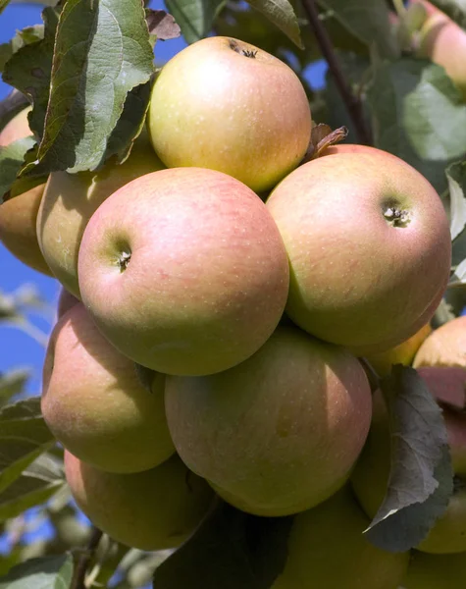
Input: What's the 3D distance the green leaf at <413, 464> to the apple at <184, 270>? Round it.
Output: 5 inches
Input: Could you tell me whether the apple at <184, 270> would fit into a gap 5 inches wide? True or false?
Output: true
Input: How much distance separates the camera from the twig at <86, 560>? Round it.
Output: 24 inches
